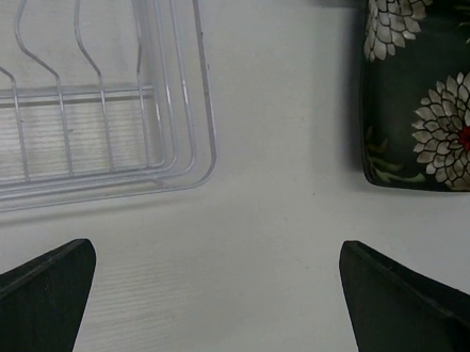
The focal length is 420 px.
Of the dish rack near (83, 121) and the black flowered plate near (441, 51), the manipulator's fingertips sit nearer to the dish rack.
